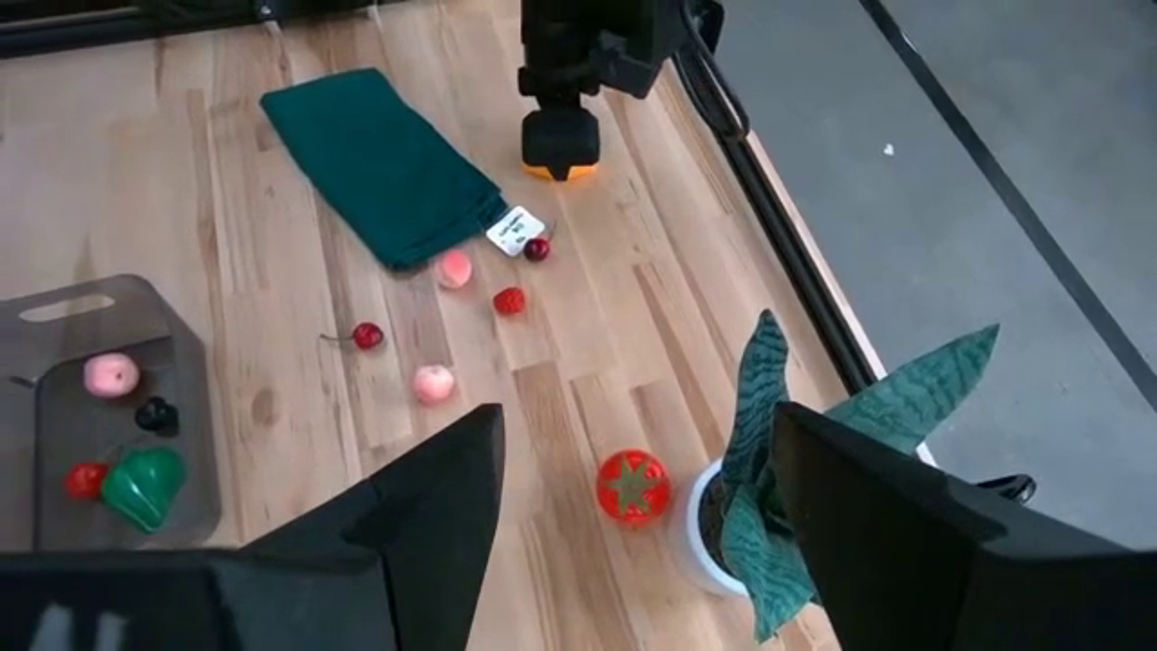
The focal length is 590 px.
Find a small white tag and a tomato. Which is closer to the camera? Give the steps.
Small white tag: at (519, 226), depth: about 55.2 cm
Tomato: at (633, 476), depth: about 42.3 cm
Compare the depths: 42.3 < 55.2
Answer: tomato
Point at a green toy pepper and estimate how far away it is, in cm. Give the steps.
Position in the image: (141, 485)
Edge pixels: (119, 464), (173, 500)
Size in the image = sqrt((173 - 119)^2 + (500 - 464)^2) = 65 px
Physical size: about 4.2 cm
Depth = focal length * physical size / size in the image = 590 * 4.2 / 65 = 38.1 cm
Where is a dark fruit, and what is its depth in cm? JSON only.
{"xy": [154, 416], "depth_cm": 43.7}
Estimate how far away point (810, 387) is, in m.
0.515
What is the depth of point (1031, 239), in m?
1.793
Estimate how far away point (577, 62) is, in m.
0.452
